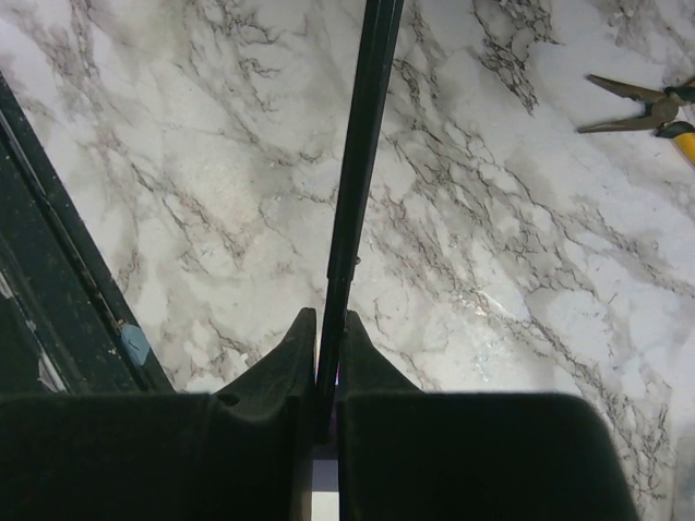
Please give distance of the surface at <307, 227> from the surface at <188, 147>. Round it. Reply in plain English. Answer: 12 cm
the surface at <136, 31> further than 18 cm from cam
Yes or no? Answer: yes
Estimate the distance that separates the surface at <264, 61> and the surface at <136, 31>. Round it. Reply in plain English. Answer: Just about 12 cm.
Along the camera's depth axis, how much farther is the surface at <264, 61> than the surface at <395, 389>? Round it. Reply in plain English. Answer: It's 27 cm deeper.
